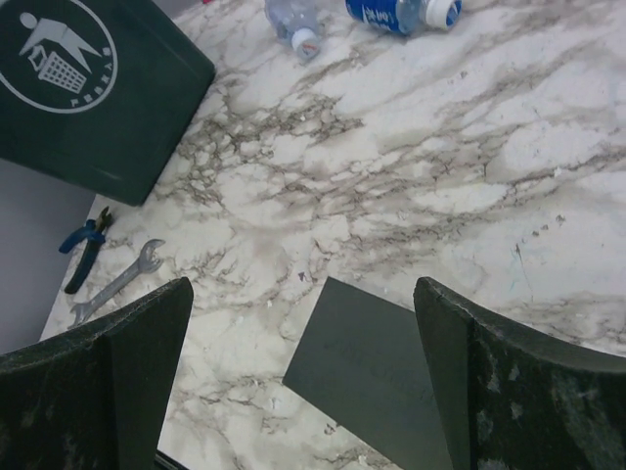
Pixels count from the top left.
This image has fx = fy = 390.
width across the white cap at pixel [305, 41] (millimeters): 30
